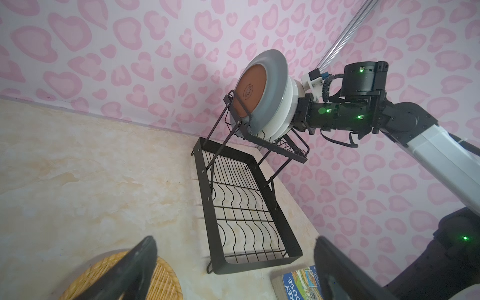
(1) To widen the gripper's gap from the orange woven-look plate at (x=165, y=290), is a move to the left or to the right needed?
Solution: right
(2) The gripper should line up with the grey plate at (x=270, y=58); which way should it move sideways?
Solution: right
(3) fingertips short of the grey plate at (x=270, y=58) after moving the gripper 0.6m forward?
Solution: nope
